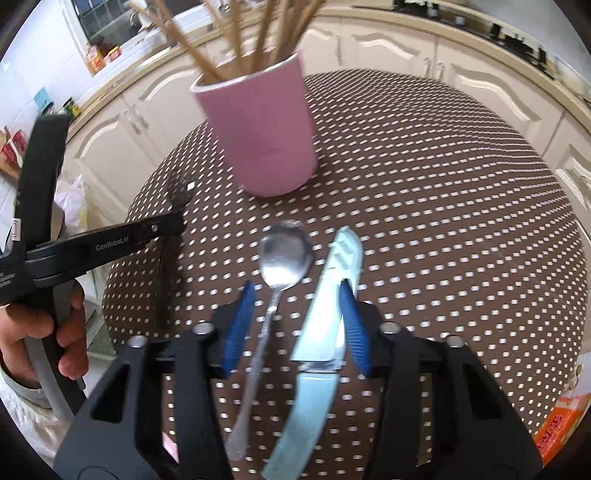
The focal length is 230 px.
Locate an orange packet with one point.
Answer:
[557,428]

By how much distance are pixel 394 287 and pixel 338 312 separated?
1.73 inches

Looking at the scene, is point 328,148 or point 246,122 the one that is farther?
point 328,148

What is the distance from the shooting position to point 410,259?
0.512ft

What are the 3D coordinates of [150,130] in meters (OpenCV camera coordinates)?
(-0.712, -0.483, 0.861)

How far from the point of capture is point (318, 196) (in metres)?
0.204

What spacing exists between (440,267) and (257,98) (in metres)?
0.175

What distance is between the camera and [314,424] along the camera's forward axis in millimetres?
105

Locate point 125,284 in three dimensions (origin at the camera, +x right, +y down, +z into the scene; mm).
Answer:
(-182, 57, 187)

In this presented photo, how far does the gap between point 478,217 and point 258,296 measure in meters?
0.204

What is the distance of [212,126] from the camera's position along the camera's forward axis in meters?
0.154

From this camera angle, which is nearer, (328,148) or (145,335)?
(145,335)

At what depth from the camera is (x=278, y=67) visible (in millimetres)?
112

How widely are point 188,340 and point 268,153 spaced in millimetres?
138

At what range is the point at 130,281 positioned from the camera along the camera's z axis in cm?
18.8

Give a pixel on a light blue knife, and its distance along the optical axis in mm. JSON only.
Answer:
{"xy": [332, 292], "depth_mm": 150}

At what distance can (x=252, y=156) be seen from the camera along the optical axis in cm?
16.7

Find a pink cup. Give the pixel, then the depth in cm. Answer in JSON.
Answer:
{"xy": [262, 133], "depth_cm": 14.8}

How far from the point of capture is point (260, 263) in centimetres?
17.4

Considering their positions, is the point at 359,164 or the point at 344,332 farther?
the point at 359,164

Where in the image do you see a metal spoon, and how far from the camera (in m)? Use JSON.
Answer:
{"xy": [284, 255], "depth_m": 0.171}
